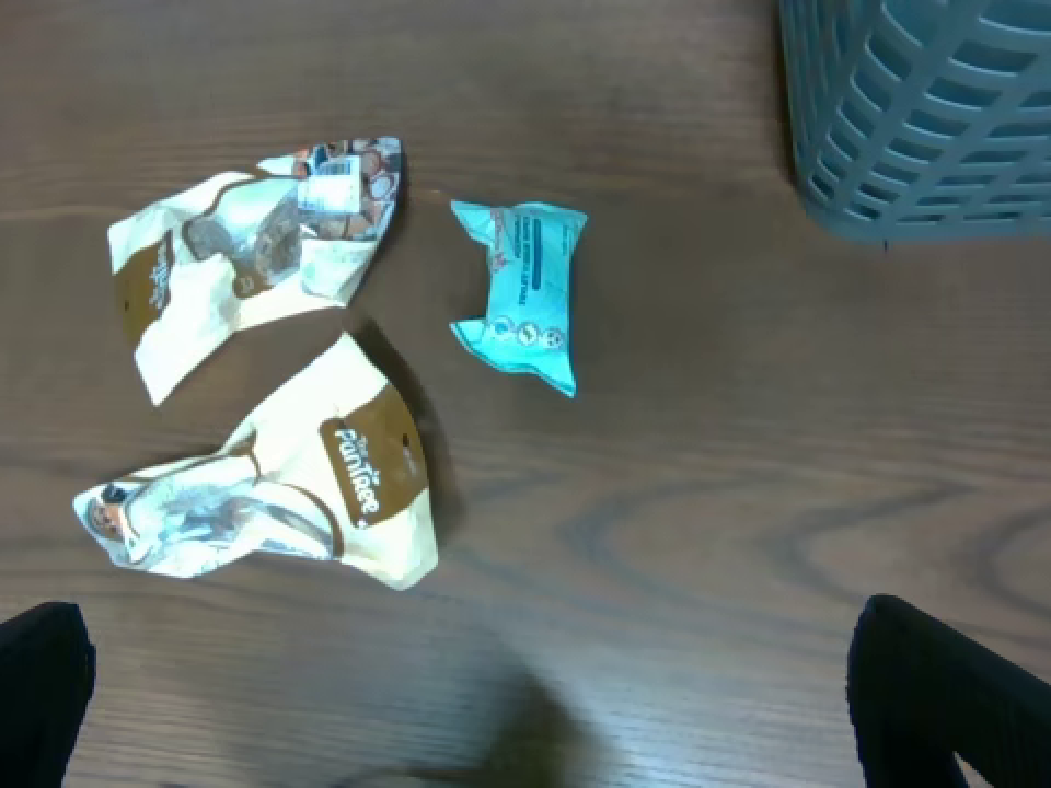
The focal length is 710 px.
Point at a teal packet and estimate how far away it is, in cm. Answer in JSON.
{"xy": [520, 338], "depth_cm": 40.5}
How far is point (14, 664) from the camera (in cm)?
8.5
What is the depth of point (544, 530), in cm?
41.9
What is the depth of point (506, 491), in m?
0.429
